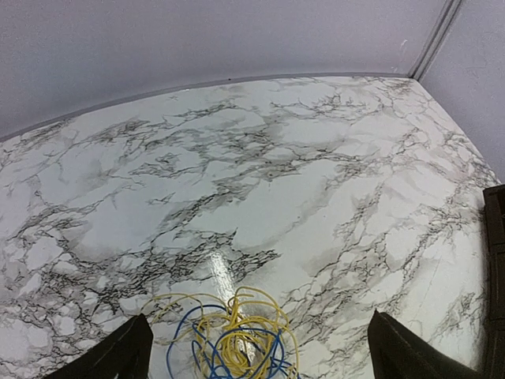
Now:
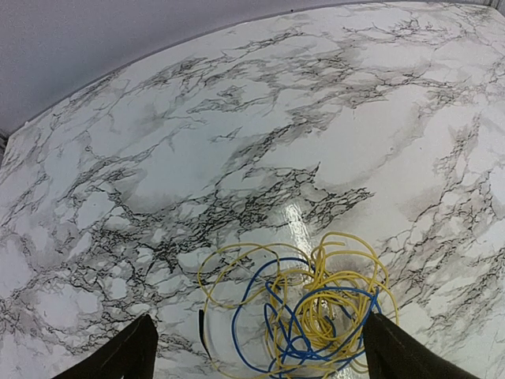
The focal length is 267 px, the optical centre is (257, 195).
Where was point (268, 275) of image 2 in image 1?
[194, 318]
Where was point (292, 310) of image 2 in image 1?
[213, 345]
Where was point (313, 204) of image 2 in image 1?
[230, 262]
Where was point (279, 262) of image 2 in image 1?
[203, 308]
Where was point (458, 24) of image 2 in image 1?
[377, 98]
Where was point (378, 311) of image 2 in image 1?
[281, 348]
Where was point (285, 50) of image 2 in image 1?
[217, 123]
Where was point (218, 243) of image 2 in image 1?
[153, 291]
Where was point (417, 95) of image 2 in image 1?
[326, 169]
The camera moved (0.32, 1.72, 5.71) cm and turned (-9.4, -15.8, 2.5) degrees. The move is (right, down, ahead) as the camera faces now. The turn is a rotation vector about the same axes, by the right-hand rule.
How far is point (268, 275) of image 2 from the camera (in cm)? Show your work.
Match in image 1: (194, 318)
Lens distortion: too large to triangulate
Depth by eye ≈ 21.2 cm
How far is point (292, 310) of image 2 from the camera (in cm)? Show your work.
Match in image 1: (213, 345)
Lens distortion: too large to triangulate
Depth by eye ≈ 19.0 cm
